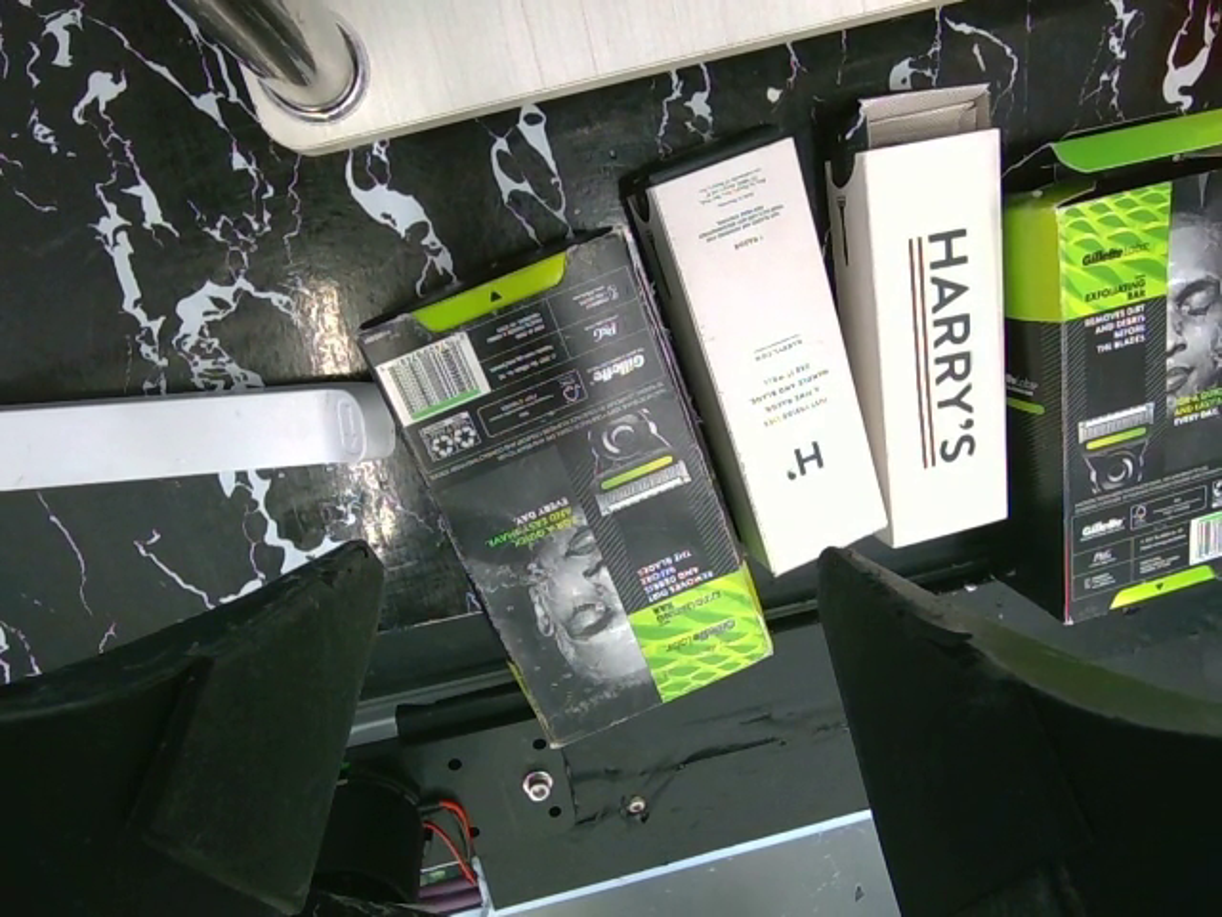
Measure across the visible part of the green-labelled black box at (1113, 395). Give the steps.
Actual size ≈ 20.0 cm
Edges: (1113, 130), (1113, 610)
Apparent size = 610 − 130 = 480 px
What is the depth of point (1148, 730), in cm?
6.1
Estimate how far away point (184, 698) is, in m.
0.078
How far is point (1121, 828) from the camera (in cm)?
6.4
